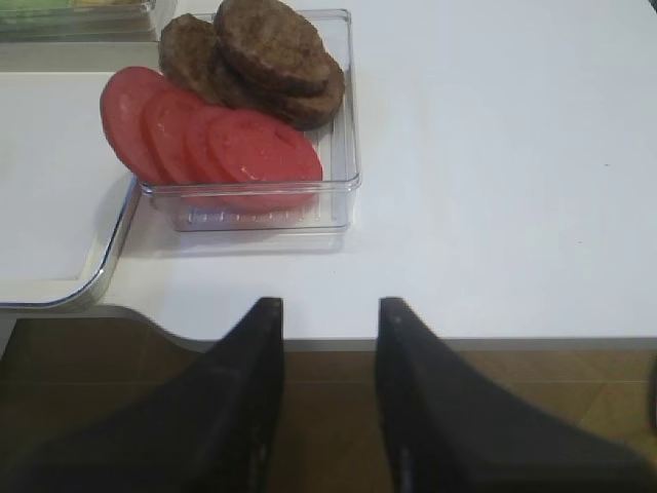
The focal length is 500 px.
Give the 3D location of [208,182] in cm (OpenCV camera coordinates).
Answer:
(-7.4, -2.9, 30.3)

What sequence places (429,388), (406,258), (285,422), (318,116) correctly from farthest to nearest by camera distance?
(285,422), (318,116), (406,258), (429,388)

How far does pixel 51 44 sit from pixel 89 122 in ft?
0.302

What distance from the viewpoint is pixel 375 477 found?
0.938 metres

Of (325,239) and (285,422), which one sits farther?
(285,422)

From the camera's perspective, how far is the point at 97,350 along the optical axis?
3.613ft

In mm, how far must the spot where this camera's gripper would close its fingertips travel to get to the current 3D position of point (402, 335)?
30

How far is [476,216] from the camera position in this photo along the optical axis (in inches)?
13.36

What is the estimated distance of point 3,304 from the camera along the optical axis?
27.6 centimetres

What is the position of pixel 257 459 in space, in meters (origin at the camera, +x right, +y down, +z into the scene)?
(-0.014, 0.042, 0.092)

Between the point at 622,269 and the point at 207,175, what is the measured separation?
262 mm

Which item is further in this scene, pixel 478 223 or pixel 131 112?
pixel 478 223

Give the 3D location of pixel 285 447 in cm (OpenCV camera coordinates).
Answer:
(-8.8, 41.8, 97.3)

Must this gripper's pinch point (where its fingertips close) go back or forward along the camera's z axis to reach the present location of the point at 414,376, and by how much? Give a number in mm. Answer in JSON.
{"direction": "back", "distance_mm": 41}

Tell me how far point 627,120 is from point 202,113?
32.2 cm

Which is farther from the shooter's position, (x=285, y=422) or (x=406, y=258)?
(x=285, y=422)

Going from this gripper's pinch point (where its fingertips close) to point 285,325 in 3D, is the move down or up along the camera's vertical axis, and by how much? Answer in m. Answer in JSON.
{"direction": "down", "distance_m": 0.030}

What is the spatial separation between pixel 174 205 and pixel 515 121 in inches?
10.43

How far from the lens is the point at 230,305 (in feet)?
0.987

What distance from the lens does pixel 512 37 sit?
46.1 centimetres

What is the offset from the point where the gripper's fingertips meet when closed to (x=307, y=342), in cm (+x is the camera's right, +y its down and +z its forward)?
(-1.3, 4.0, 16.8)

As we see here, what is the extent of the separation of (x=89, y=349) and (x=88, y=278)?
0.908 meters

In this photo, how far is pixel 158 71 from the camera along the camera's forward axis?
0.437 meters

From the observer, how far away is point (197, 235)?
33.2 centimetres

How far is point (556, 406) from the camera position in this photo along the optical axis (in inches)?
39.57

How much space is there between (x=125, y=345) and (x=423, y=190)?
0.953 metres

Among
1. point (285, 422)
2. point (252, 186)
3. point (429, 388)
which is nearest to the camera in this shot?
point (429, 388)
